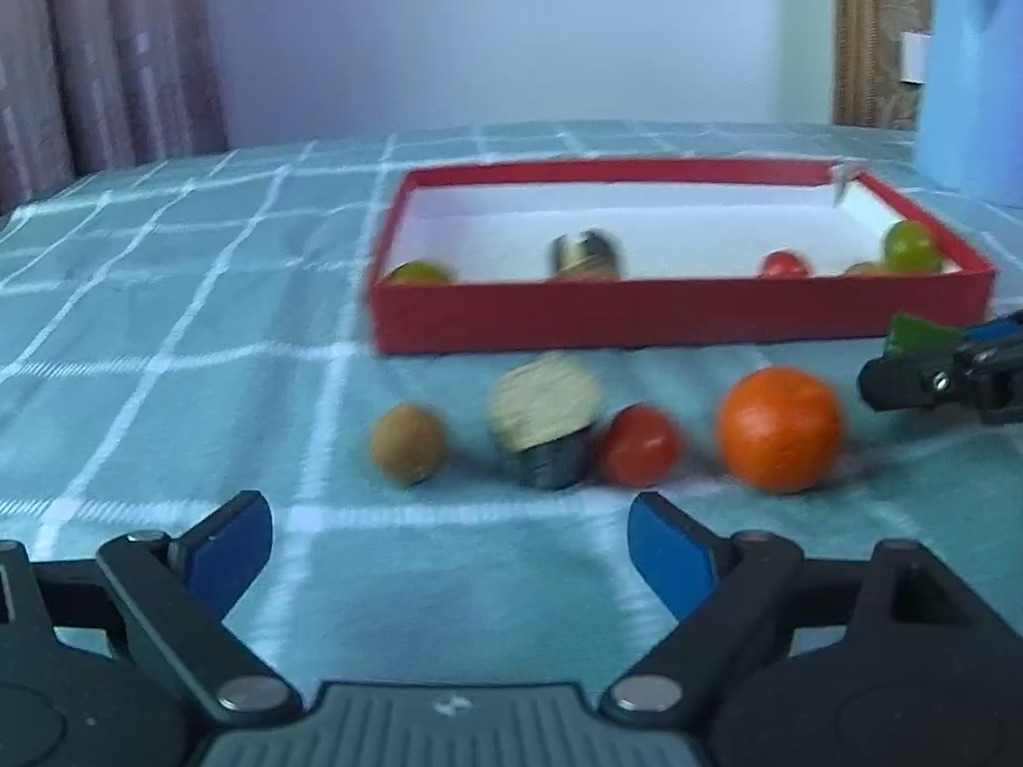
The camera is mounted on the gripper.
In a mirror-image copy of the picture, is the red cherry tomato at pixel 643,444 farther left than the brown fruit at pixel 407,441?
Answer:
yes
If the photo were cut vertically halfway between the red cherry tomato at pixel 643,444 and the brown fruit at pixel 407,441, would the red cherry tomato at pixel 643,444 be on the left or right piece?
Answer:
right
